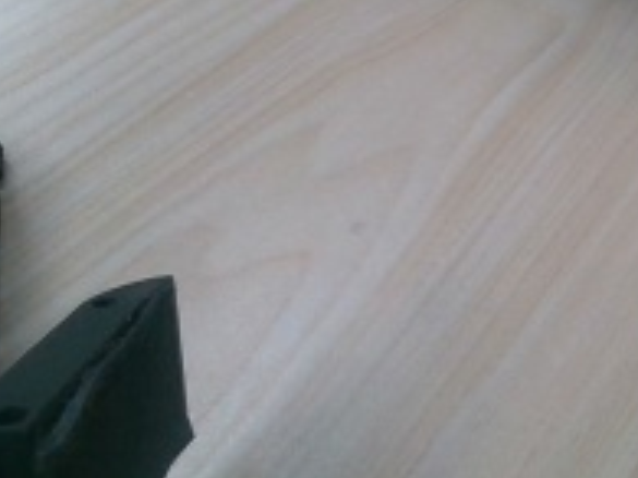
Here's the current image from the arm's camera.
For this image, is the spot at pixel (x=322, y=60) less than 100 millimetres away from the camera?
Answer: No
Tell me how far into the scene the spot at pixel (x=338, y=14) sits, measured from the camera.
Answer: 204 millimetres
The spot at pixel (x=394, y=358) is how far from the camera?
Answer: 150 millimetres
Tell me which of the spot at pixel (x=109, y=21) and the spot at pixel (x=512, y=250) sits nearer to the lens.
Answer: The spot at pixel (x=512, y=250)
